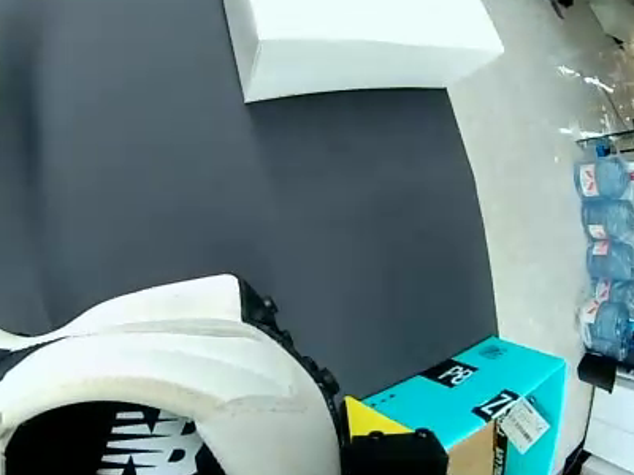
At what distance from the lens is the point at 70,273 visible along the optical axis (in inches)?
12.12

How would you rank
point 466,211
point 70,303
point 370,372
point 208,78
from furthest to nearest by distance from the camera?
point 466,211
point 370,372
point 208,78
point 70,303

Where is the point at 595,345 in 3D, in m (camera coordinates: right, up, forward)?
(1.947, -0.685, 1.626)

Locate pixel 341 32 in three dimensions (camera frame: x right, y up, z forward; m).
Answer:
(0.021, 0.185, 0.258)

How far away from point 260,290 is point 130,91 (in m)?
0.30

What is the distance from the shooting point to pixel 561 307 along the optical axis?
164.9 cm

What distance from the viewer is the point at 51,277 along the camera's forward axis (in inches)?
11.78

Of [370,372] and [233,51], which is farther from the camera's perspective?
[370,372]

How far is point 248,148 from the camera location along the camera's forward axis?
0.38 metres

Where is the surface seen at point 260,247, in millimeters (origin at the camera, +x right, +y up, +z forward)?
(-64, -11, 377)

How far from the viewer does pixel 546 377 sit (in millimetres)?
317

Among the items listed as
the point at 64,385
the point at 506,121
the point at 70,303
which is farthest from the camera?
the point at 506,121

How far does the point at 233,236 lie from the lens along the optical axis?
36.8cm

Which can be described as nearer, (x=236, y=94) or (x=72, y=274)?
(x=72, y=274)

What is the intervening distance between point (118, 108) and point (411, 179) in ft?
1.28

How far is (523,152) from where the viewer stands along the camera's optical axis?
155.6 cm

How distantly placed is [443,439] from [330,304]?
20.7cm

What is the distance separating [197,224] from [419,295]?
301mm

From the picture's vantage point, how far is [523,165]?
1.55 m

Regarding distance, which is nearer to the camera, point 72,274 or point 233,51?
point 72,274

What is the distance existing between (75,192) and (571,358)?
2641 mm

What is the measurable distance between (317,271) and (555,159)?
6.673ft

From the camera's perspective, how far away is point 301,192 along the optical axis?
39.3 cm
